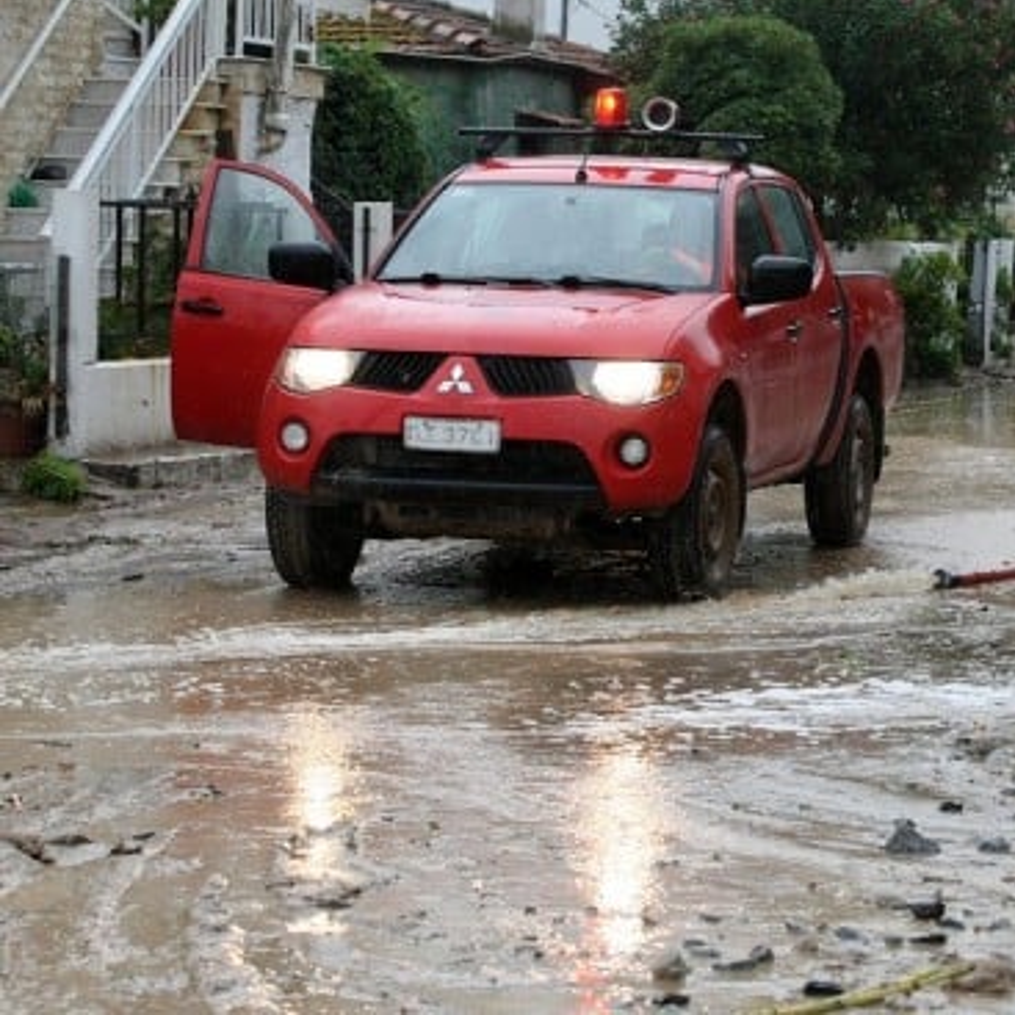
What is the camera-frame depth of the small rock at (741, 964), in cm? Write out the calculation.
Opposite edges: (716, 970), (772, 949)
Real size across the line of sight ~ 12.0 cm
Size in the image = sqrt((772 - 716)**2 + (970 - 949)**2) = 60 px
Focal length ~ 2940 px
Distance from the camera = focal length * real size / size in the image = 2940 * 12.0 / 60 = 588.0 cm
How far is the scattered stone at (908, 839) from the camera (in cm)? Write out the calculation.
Opposite edges: (883, 844), (939, 847)
Real size across the line of sight ~ 13.4 cm
Size in the image = sqrt((939 - 883)**2 + (847 - 844)**2) = 56 px
Distance from the camera = focal length * real size / size in the image = 2940 * 13.4 / 56 = 703.5 cm
